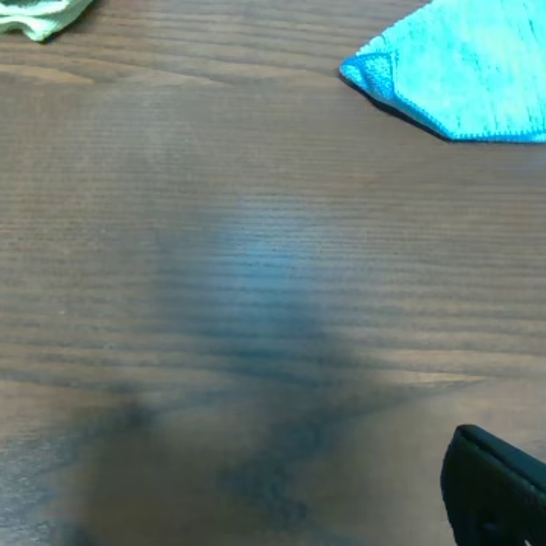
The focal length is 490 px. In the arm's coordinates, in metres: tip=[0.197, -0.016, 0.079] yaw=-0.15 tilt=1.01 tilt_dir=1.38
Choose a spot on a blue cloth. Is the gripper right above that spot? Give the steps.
Blue cloth: pixel (514, 70)
Going straight down, the gripper lands at: (193, 504)
Offset right in the image ≈ 0.183 m
Offset up in the image ≈ 0.235 m
Image right, in the arm's axes = (cos(yaw), sin(yaw)) = (cos(-0.15), sin(-0.15)) = (0.989, -0.149)
Image up, in the arm's axes = (-sin(yaw), cos(yaw)) = (0.149, 0.989)
Move = offset right × image right + offset up × image up = 0.183 × (0.989, -0.149) + 0.235 × (0.149, 0.989) = (0.216, 0.205) m
Target = tip + move = (0.197, -0.016) + (0.216, 0.205) = (0.413, 0.189) m
Length of the move = √(0.216² + 0.205²) = 0.298 m
Lined up (within 0.02 m)? 0.298 ≥ 0.02, so no
